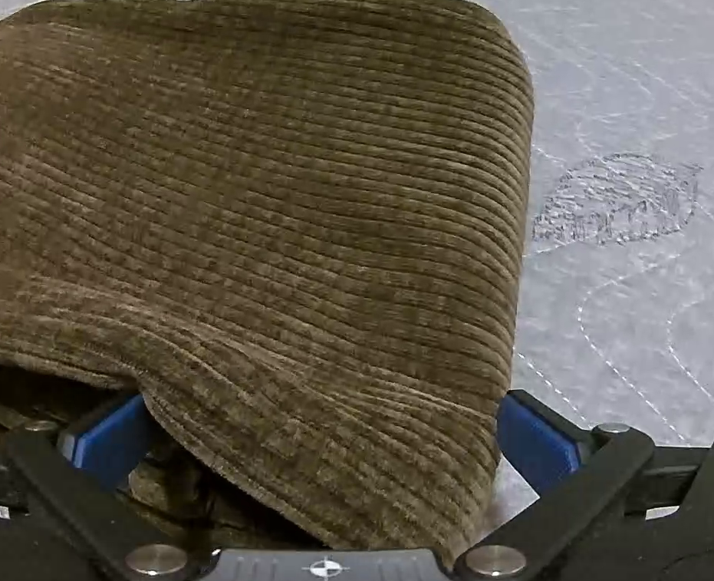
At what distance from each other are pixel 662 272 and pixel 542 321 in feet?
0.288

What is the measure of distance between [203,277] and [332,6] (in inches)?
5.95

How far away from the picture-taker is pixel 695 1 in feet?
1.799

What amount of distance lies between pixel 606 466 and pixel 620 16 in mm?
536

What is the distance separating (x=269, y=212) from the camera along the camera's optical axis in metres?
0.202

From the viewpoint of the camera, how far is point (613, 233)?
0.298m

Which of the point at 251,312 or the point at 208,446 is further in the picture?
the point at 251,312

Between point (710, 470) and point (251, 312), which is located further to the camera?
point (251, 312)

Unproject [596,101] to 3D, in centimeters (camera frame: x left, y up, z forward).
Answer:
(-17.5, 13.4, 37.4)

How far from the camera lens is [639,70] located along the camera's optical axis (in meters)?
0.414

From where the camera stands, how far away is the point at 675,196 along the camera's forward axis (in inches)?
12.71

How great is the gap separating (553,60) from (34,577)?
17.72 inches

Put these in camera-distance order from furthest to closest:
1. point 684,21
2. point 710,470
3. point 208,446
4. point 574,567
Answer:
1. point 684,21
2. point 208,446
3. point 710,470
4. point 574,567

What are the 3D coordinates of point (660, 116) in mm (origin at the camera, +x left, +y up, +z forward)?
(-232, 128, 376)

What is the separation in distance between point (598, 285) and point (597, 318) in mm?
20

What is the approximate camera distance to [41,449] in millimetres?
81

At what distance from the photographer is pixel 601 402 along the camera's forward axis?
237mm

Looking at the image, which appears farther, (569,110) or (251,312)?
(569,110)

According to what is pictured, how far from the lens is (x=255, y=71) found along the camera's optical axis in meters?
0.247

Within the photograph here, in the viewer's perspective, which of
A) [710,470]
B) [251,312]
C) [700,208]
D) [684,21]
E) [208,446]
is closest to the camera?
[710,470]

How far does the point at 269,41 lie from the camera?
253mm

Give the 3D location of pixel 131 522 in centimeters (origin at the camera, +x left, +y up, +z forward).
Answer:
(2.9, -3.0, 6.6)

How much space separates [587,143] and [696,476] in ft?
1.014
